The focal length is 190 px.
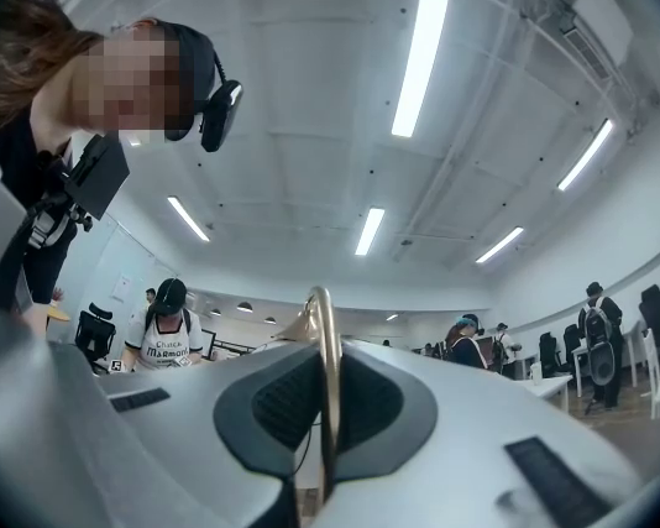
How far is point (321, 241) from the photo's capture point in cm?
442.3

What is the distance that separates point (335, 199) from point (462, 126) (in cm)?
229.5

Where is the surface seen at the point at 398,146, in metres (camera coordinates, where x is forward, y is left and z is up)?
(2.161, -0.947, 1.595)

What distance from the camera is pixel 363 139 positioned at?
84.19 inches

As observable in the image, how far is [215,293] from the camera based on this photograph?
407.0 cm

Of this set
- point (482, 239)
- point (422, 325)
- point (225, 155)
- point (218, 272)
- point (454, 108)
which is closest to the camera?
point (454, 108)

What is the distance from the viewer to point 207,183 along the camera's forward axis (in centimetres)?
304.2

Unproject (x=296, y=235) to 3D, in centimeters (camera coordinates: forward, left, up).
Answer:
(432.4, 80.9, 66.9)

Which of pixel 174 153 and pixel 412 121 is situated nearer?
pixel 412 121

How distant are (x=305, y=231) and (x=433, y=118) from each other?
3.231m

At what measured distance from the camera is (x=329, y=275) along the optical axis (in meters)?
4.282

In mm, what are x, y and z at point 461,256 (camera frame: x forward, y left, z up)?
(3980, -3210, 128)

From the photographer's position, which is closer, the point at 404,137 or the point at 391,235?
the point at 404,137

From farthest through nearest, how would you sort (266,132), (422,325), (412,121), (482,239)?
1. (422,325)
2. (482,239)
3. (266,132)
4. (412,121)

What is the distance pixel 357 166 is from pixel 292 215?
178.2 cm

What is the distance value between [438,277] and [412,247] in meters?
1.111

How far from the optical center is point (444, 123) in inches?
68.03

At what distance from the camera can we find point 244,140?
2.312m

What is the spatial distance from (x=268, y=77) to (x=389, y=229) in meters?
3.320

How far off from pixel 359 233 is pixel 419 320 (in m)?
3.874

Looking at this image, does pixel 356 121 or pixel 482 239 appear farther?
pixel 482 239

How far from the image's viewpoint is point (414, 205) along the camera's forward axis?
3077 mm

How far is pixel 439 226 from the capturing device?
3.309 meters
